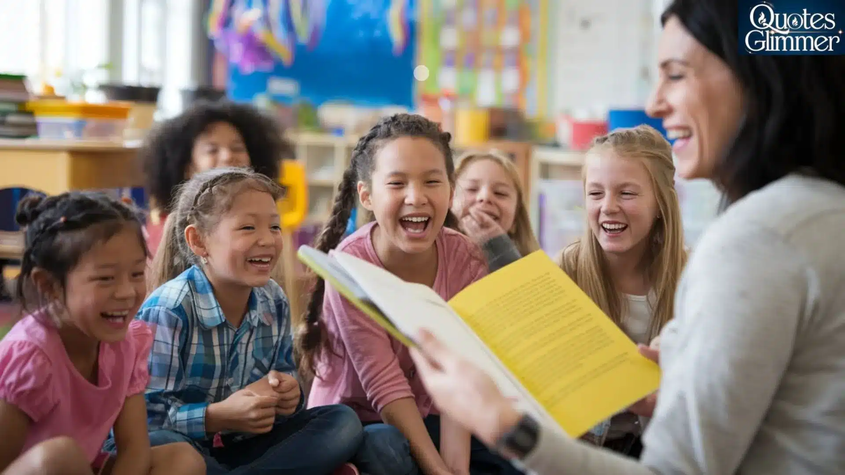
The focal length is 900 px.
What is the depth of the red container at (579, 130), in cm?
468.4
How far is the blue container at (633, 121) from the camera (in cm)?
322.5
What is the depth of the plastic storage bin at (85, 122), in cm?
273.0
